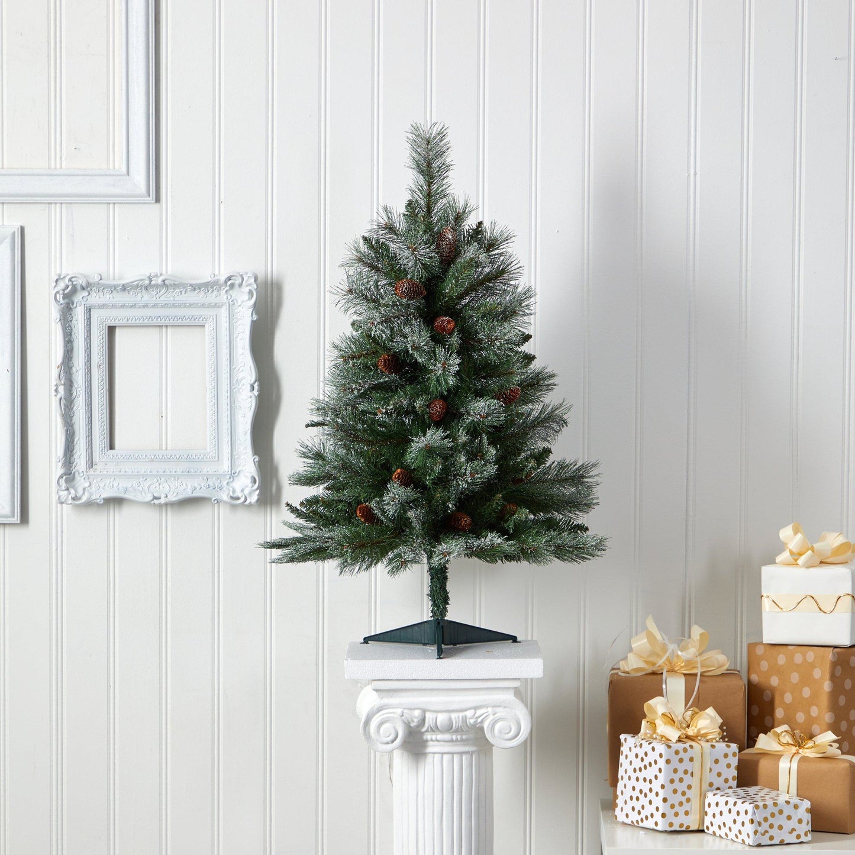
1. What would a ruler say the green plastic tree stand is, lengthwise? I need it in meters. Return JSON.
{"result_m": 0.27}
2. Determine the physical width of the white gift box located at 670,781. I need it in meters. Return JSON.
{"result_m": 0.21}
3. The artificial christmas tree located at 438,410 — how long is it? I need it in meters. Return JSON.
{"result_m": 0.88}
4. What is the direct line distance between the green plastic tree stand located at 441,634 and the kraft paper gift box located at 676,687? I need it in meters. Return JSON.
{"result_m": 0.45}
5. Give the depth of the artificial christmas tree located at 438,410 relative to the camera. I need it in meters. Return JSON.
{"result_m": 2.05}
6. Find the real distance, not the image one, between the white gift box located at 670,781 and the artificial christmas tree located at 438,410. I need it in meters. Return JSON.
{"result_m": 0.75}
